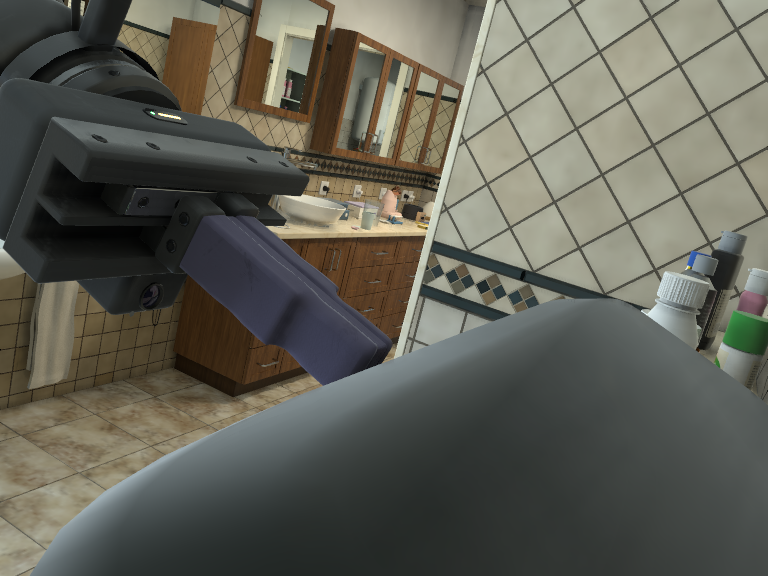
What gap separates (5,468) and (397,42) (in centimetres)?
334.3

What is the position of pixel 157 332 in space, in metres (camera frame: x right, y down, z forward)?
(-1.106, 0.217, 3.314)

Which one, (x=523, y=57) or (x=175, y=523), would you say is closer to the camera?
(x=175, y=523)

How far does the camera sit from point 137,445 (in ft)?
8.765

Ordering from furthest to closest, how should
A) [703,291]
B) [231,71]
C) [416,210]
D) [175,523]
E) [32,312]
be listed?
[416,210]
[231,71]
[32,312]
[703,291]
[175,523]

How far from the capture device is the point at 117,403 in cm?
297.0

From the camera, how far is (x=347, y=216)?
4.037 m

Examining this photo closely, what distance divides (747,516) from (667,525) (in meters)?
0.037

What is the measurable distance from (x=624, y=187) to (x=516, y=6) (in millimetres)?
418

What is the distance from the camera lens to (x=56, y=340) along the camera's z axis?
8.889ft

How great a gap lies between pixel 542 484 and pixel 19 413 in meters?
3.010

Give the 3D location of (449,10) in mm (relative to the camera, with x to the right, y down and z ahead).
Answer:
(472, -2001, 4892)

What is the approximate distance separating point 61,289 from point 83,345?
1.262 ft

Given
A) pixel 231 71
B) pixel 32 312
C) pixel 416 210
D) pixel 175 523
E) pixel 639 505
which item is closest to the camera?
pixel 175 523

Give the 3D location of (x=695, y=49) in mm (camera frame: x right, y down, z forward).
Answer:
(549, -420, 1196)

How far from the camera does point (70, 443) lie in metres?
2.570

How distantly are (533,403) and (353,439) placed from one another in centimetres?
5.4

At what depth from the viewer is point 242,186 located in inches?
9.95

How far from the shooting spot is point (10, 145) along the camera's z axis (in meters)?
0.204

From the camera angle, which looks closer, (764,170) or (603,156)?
(764,170)

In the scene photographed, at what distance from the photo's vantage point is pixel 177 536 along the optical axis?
72 mm

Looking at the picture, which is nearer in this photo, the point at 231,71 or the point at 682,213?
the point at 682,213

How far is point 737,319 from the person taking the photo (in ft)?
2.335
